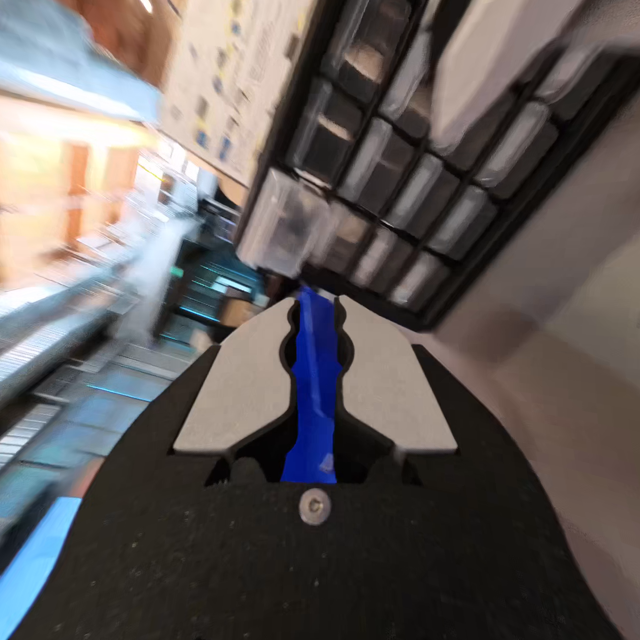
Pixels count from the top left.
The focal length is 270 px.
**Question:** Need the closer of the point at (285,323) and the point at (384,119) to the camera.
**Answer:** the point at (285,323)

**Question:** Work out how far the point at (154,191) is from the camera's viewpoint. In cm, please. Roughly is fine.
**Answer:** about 449 centimetres

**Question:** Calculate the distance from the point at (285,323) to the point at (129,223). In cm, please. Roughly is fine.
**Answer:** about 579 centimetres

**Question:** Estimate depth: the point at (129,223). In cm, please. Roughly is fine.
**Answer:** about 460 centimetres

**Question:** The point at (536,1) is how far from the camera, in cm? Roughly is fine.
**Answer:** about 6 centimetres

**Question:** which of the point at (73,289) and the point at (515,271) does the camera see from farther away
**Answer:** the point at (73,289)

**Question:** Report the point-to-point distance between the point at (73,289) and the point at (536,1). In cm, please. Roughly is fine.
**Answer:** about 469 centimetres

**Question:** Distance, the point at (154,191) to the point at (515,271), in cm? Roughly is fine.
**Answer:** about 560 centimetres

